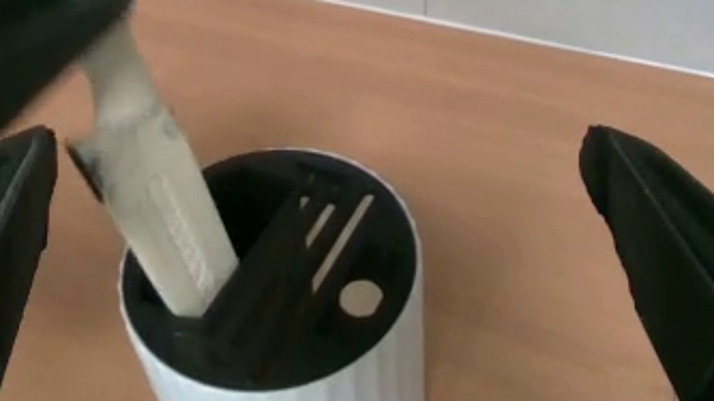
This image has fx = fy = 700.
<question>Distance from camera to point (459, 93) minus distance to point (357, 374): what is it?</question>
<answer>roughly 42.6 cm</answer>
<question>Distance from camera to point (239, 7) minus distance to point (354, 114): what is it?</question>
<answer>roughly 14.8 cm</answer>
<question>Distance from camera to point (73, 196) minus distance to point (614, 206): what is it?</question>
<answer>roughly 51.4 cm</answer>
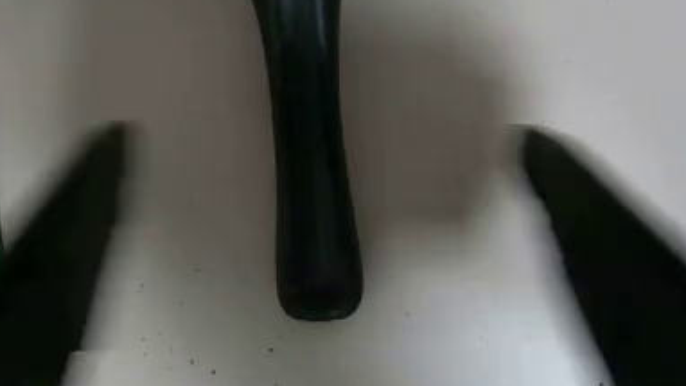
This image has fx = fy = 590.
<question>Distance from camera to point (121, 372) minus distance to point (284, 182): what is it?</question>
<answer>roughly 2.5 cm</answer>
